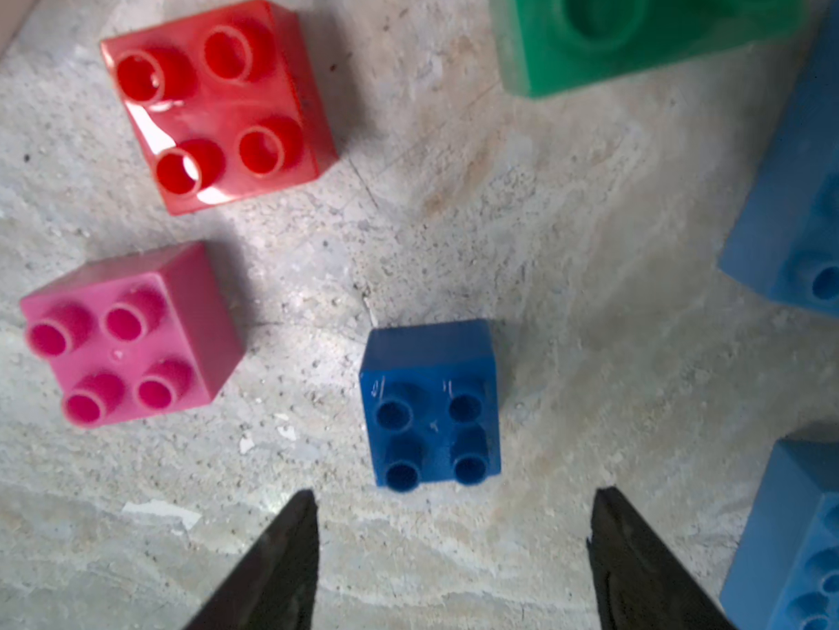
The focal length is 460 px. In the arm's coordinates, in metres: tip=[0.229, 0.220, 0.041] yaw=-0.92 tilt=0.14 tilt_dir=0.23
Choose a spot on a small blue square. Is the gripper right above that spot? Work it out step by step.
Small blue square: at (429, 403)
Spot straight below the gripper: (447, 461)
Offset right in the image ~ -0.005 m
Offset up in the image ~ 0.012 m
Image right, in the arm's axes = (cos(yaw), sin(yaw)) = (cos(-0.92), sin(-0.92)) = (0.606, -0.796)
Image up, in the arm's axes = (-sin(yaw), cos(yaw)) = (0.796, 0.606)
Move = offset right * image right + offset up * image up = -0.005 * (0.606, -0.796) + 0.012 * (0.796, 0.606) = (0.007, 0.011) m
Goal = tip + move = (0.229, 0.220) + (0.007, 0.011) = (0.236, 0.231) m
Length of the move = sqrt(0.007**2 + 0.011**2) = 0.013 m
Lined up (within 0.02 m)? 0.013 < 0.02, so yes
